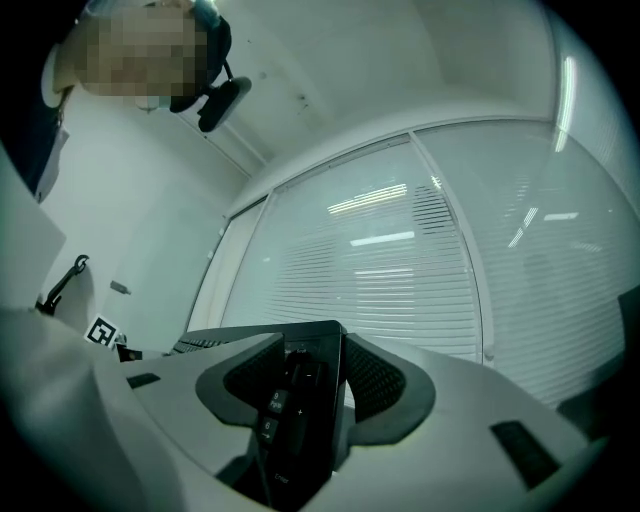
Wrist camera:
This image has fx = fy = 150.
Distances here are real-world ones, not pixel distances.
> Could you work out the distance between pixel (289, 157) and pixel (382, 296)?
74.3 in
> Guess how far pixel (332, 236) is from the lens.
26.5 in
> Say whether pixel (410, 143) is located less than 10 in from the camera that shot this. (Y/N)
N
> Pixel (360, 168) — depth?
32.5 in
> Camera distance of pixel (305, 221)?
33.4 in
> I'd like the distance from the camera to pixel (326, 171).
40.8 in
